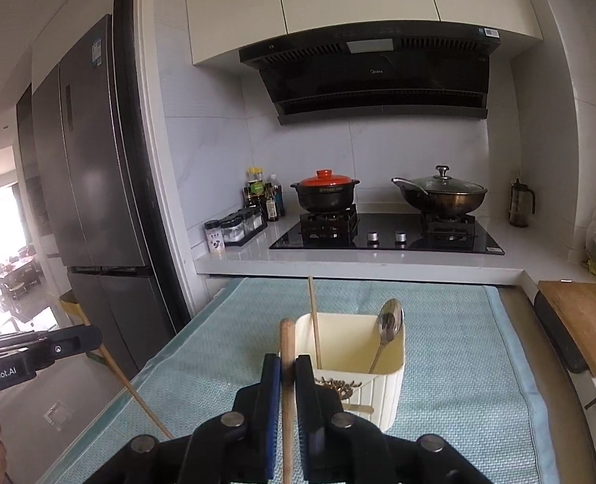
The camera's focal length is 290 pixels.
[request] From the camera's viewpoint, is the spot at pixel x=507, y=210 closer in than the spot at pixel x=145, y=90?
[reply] Nope
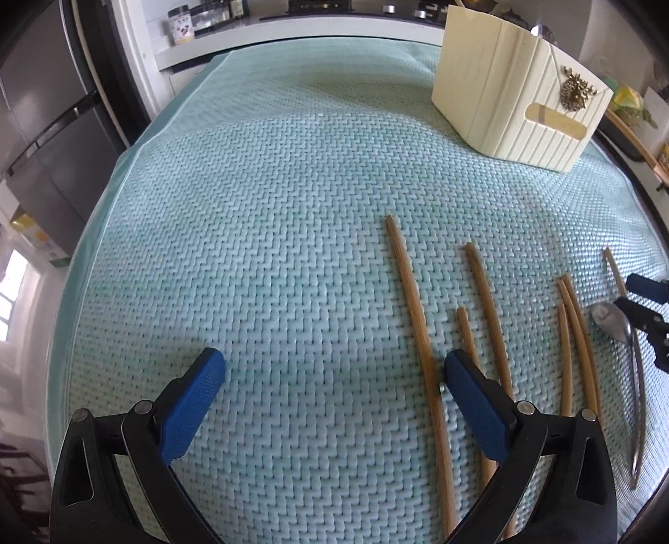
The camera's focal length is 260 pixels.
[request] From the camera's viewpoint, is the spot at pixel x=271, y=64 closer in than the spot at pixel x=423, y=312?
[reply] Nope
